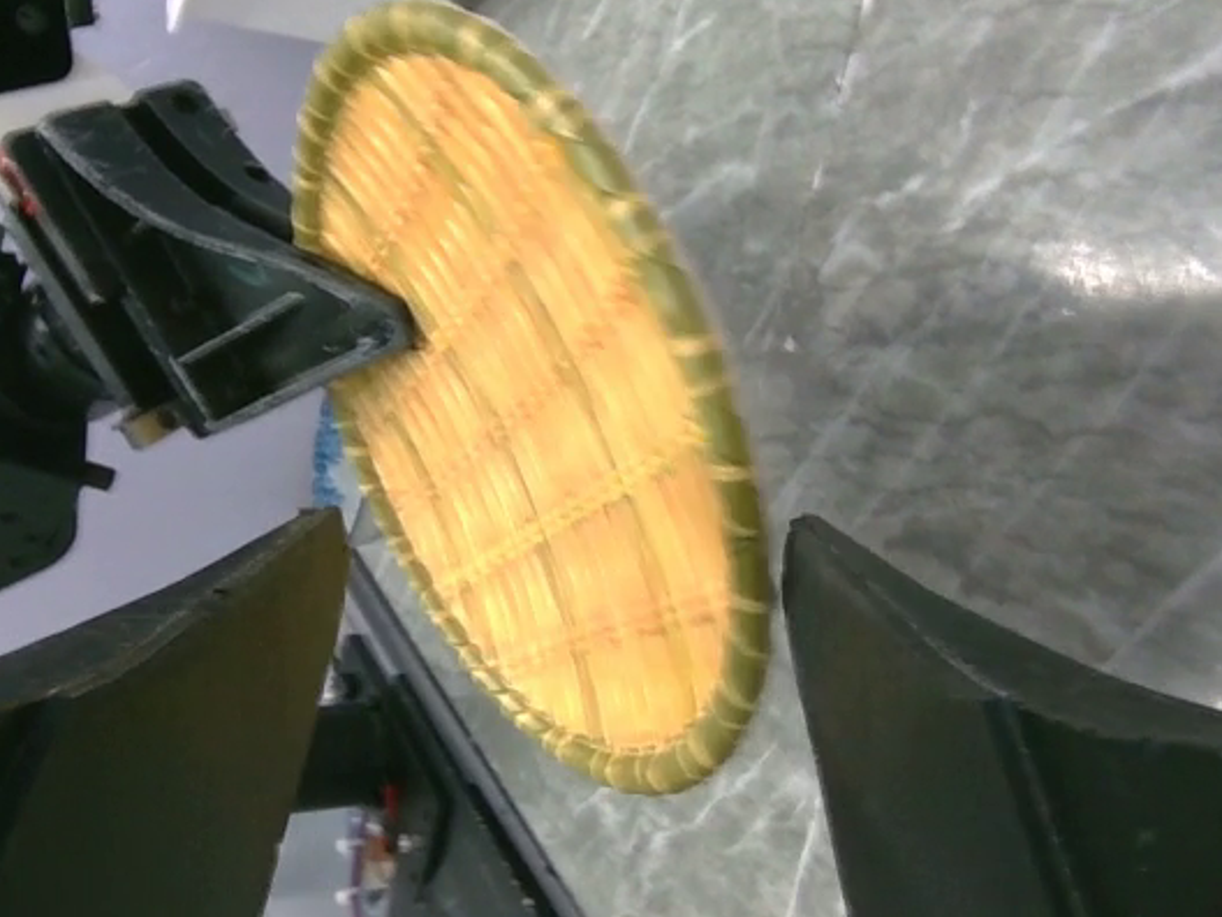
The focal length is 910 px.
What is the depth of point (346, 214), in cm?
23.4
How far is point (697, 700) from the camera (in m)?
0.173
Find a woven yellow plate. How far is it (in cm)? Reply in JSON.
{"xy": [551, 457], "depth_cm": 20.9}
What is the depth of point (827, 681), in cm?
11.9
